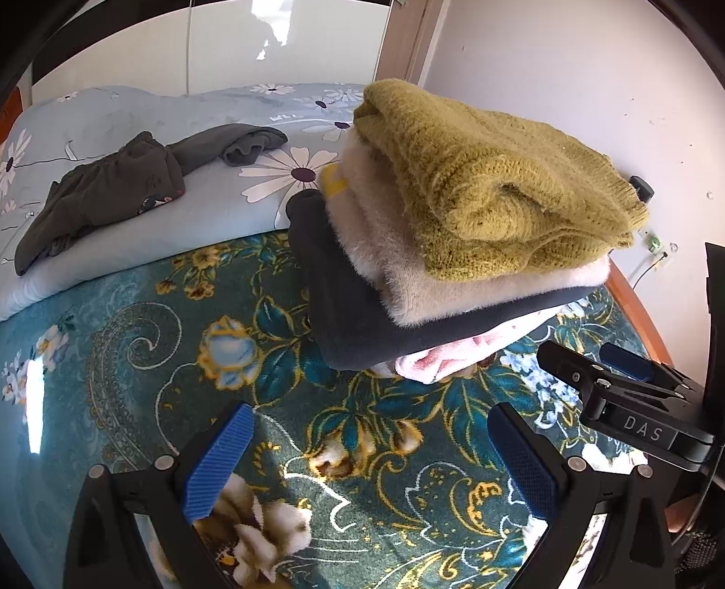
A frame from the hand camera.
<question>Does this frame include the pale daisy sheet? Yes or no?</question>
<answer>Yes</answer>
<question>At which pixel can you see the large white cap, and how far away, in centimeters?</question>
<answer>No large white cap visible</answer>
<question>how far away is point (141, 189) from point (221, 366)</question>
<answer>Roughly 31.3 cm</answer>
